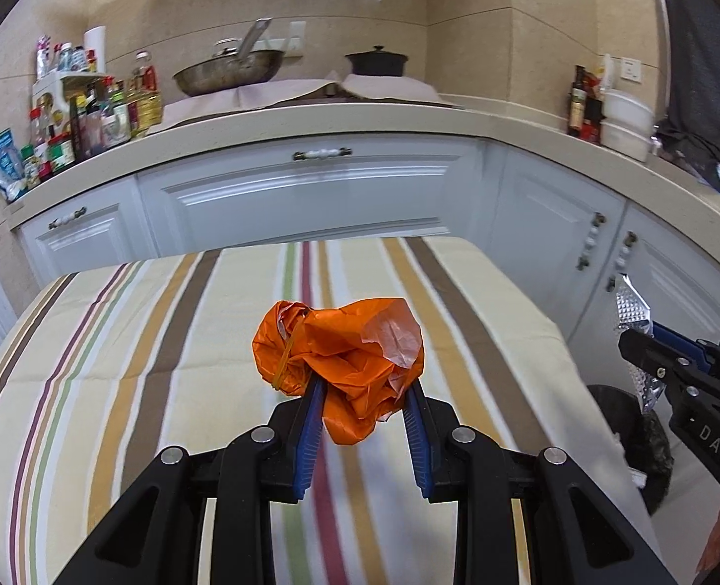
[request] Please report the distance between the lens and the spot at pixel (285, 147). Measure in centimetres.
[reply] approximately 54.1 centimetres
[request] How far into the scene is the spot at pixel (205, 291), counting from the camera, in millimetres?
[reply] approximately 325 millimetres
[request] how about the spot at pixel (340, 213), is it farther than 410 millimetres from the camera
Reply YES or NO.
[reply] YES
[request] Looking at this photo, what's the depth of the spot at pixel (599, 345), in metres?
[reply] approximately 0.458 metres
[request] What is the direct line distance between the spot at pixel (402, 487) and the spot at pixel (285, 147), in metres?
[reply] approximately 0.582 metres
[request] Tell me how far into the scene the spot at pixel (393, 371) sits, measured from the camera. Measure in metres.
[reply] approximately 0.102 metres
